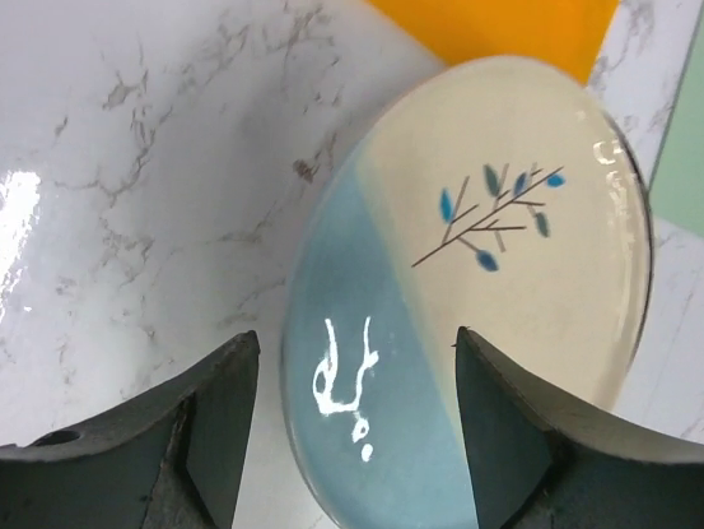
1. Please tell me the depth of the point at (341, 408) as seen from the camera.
The point at (341, 408) lies at roughly 17.4 centimeters from the camera.
2. What's the camera's distance to the point at (297, 221)?
In camera coordinates, the point at (297, 221) has a depth of 21.2 centimeters.
3. Could you estimate how far the point at (237, 42) is from the camera?
The camera is separated from the point at (237, 42) by 19.2 centimeters.
